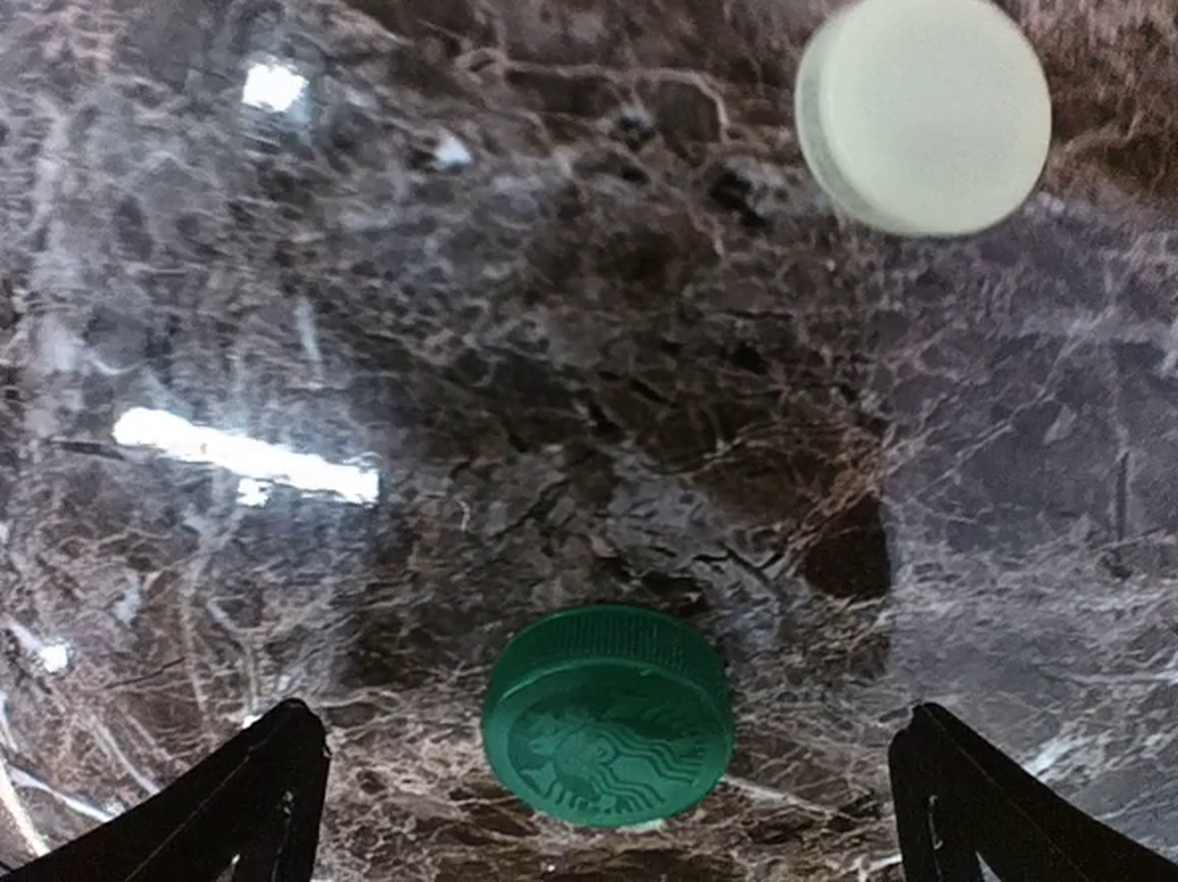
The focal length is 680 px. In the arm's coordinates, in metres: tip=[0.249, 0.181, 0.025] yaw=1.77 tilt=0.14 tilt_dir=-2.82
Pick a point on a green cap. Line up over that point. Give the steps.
Green cap: pixel (609, 714)
Where the gripper would land: (612, 752)
Error right in the picture ≈ 0.000 m
Error up in the picture ≈ 0.008 m
Picture right, in the arm's axes = (cos(yaw), sin(yaw)) = (cos(1.77), sin(1.77)) = (-0.198, 0.980)
Picture up, in the arm's axes = (-sin(yaw), cos(yaw)) = (-0.980, -0.198)
Move = error right · picture right + error up · picture up = 0.000 · (-0.198, 0.980) + 0.008 · (-0.980, -0.198) = (-0.008, -0.002) m
Goal = tip + move = (0.249, 0.181) + (-0.008, -0.002) = (0.241, 0.179) m
Length of the move = √((-0.008)² + (-0.002)²) = 0.008 m
Already lined up (within 0.02 m)? 0.008 < 0.02, so yes
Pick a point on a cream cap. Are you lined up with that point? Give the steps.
Cream cap: pixel (923, 106)
Where the gripper would land: (612, 752)
Error right in the picture ≈ 0.038 m
Error up in the picture ≈ 0.090 m
Picture right, in the arm's axes = (cos(yaw), sin(yaw)) = (cos(1.77), sin(1.77)) = (-0.198, 0.980)
Picture up, in the arm's axes = (-sin(yaw), cos(yaw)) = (-0.980, -0.198)
Move = error right · picture right + error up · picture up = 0.038 · (-0.198, 0.980) + 0.090 · (-0.980, -0.198) = (-0.096, 0.019) m
Goal = tip + move = (0.249, 0.181) + (-0.096, 0.019) = (0.153, 0.200) m
Length of the move = √((-0.096)² + 0.019²) = 0.098 m
Lined up (within 0.02 m)? 0.098 ≥ 0.02, so no
